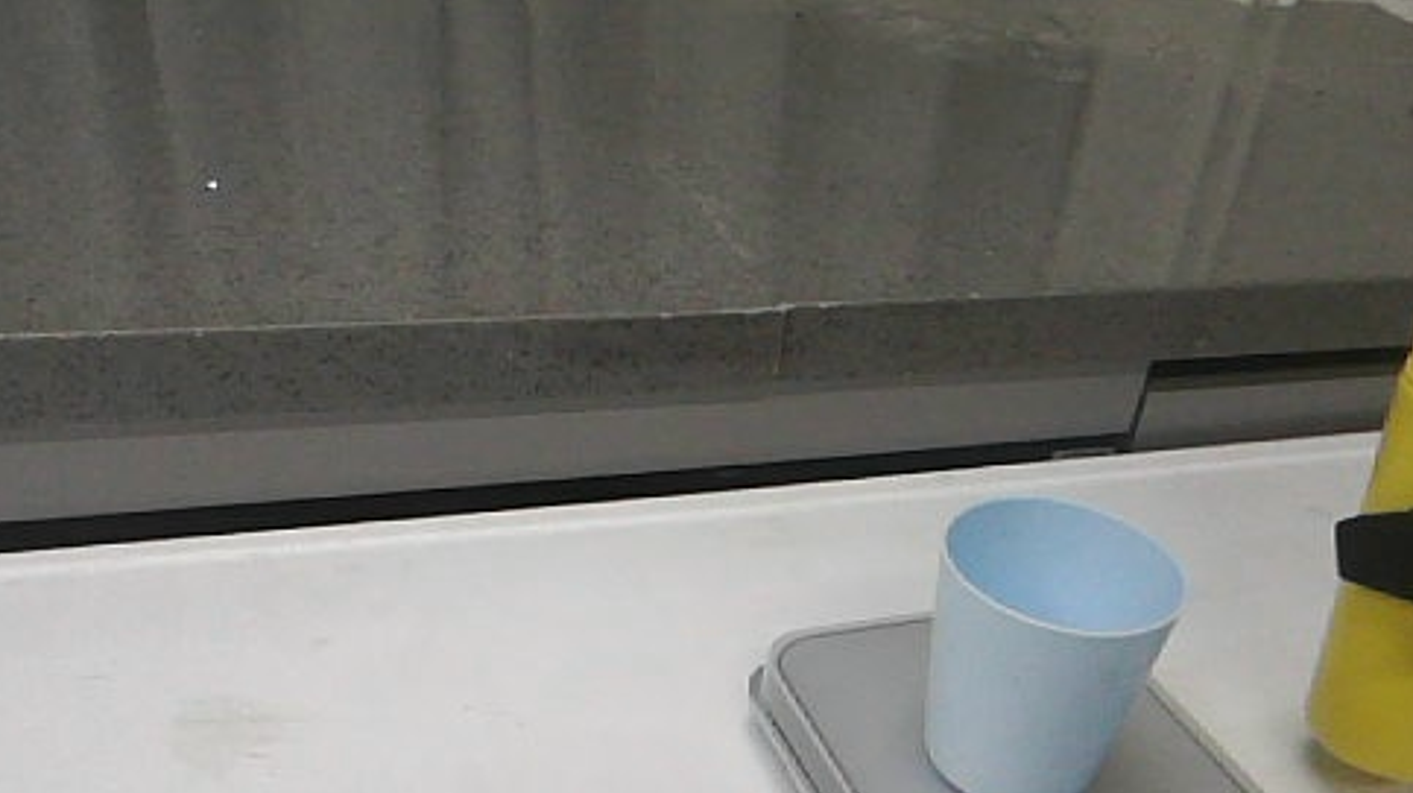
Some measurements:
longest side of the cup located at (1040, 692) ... 10.0 centimetres
